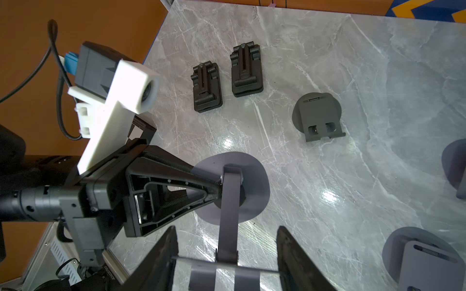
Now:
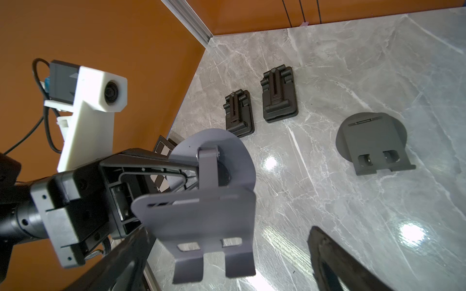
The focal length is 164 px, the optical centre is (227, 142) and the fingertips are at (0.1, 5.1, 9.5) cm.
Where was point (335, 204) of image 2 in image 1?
[288, 166]
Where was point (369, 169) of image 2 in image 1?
[315, 137]
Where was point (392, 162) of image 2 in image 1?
[330, 131]
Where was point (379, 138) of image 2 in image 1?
[324, 113]
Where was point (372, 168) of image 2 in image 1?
[317, 136]
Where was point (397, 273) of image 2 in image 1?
[326, 211]
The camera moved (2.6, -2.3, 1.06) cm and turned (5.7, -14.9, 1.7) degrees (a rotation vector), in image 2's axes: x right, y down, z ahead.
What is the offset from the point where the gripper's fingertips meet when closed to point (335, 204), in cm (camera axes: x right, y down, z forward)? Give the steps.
Same point in image 1: (288, 166)
Lens distortion: small, but non-square pixels can throw off triangulation
Depth by eye ≈ 26.2 cm
Right of the camera ≈ 17.3 cm
Down from the camera ≈ 9.4 cm
Offset = (right, down, depth) − fingertips = (17.3, 9.4, 26.2) − (0.1, 5.1, 9.5) = (17.2, 4.3, 16.7) cm
If I closed now, would that point be between the fingertips? no
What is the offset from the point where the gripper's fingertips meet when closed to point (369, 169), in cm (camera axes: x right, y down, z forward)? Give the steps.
Same point in image 1: (315, 137)
Lens distortion: small, but non-square pixels can throw off triangulation
Depth by eye ≈ 22.7 cm
Right of the camera = (x − centre x) × depth ÷ focal length = (369 − 227) × 22.7 ÷ 164 = 19.7 cm
Down from the camera = (y − centre y) × depth ÷ focal length = (169 − 142) × 22.7 ÷ 164 = 3.7 cm
Offset = (right, down, depth) − fingertips = (19.7, 3.7, 22.7) − (0.1, 5.1, 9.5) = (19.6, -1.4, 13.2) cm
If I closed now, would that point be between the fingertips? no
